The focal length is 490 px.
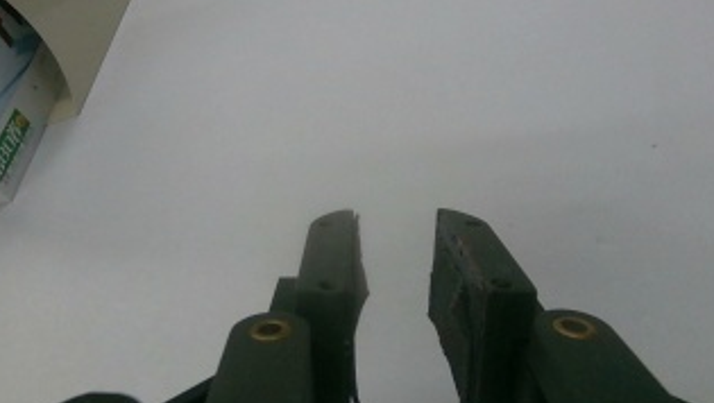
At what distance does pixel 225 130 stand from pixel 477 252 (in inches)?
7.85

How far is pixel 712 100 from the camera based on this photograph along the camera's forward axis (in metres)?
0.173

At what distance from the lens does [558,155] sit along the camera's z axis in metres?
0.182

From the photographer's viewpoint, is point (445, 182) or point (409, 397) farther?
point (445, 182)

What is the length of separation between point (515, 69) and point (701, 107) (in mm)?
69

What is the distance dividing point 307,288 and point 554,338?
37 mm

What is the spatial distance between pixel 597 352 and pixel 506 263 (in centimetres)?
2.0

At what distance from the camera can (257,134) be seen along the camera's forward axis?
247 mm

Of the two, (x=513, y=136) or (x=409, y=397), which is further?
(x=513, y=136)

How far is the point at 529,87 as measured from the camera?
0.670 ft

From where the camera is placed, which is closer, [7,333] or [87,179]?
[7,333]

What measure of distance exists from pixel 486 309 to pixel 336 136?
0.533 feet

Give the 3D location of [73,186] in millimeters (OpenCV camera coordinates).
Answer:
(-162, -8, 278)

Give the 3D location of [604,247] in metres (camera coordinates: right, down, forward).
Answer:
(0.079, 0.015, 0.158)

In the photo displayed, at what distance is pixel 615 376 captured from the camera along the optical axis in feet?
0.201

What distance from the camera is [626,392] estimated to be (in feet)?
0.191

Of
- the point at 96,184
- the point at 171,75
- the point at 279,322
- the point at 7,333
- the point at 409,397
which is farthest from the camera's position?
the point at 171,75

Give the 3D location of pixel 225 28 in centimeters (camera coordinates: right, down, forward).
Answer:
(-8.3, -10.9, 31.2)

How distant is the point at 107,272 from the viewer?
0.759ft

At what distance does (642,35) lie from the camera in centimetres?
19.9

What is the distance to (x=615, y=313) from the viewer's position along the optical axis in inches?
5.77

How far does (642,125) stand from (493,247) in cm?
12.4

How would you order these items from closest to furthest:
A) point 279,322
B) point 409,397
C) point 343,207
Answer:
point 279,322 → point 409,397 → point 343,207
